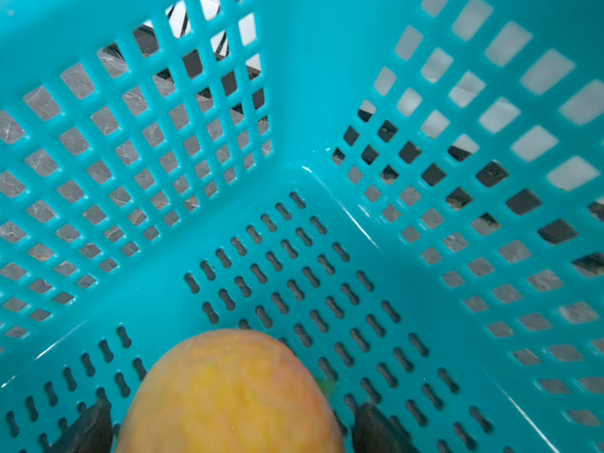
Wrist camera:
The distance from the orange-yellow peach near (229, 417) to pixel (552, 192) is 0.100 m.
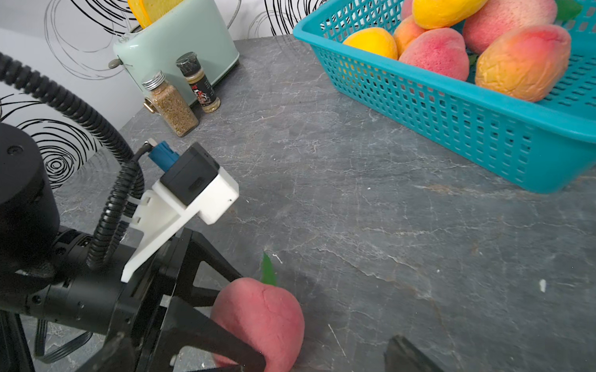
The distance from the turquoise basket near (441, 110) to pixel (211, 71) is 0.453 m.
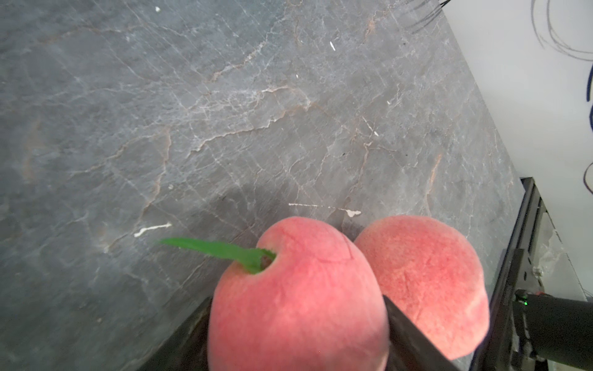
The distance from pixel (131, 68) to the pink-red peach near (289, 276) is 0.132 m.
